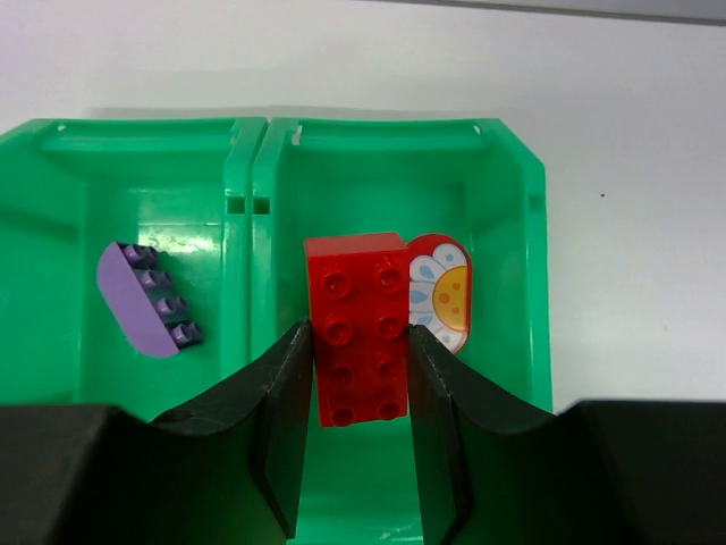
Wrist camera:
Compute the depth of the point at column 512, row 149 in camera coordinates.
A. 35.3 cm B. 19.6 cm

B

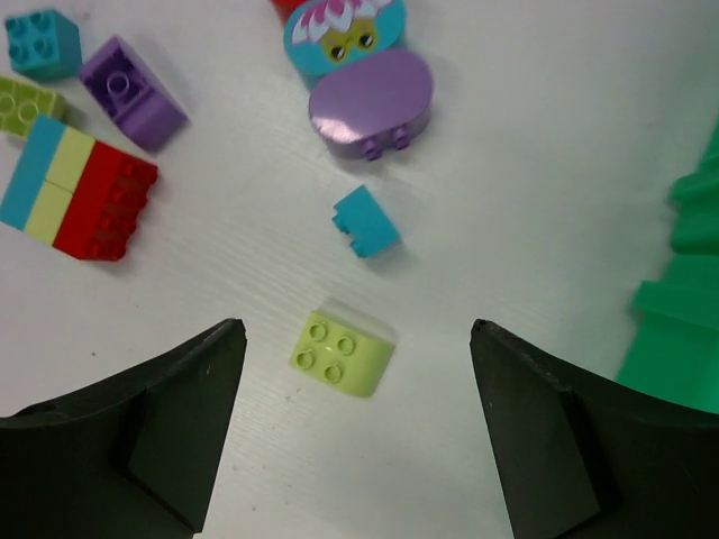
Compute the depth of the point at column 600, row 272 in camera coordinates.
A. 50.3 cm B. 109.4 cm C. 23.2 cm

C

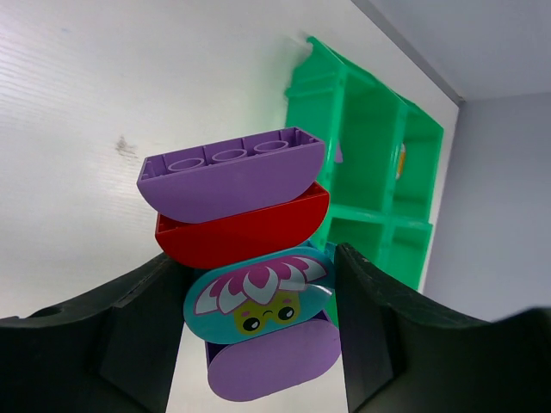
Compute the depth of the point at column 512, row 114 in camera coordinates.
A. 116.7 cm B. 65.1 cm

B

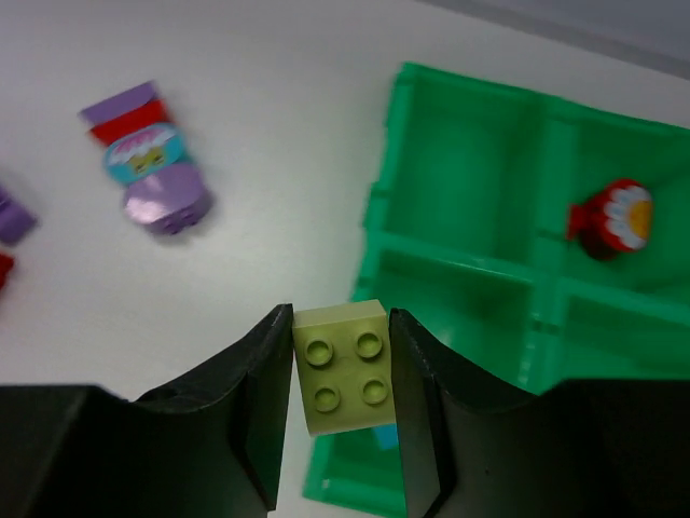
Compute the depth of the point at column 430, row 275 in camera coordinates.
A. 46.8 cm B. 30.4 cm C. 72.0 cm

B

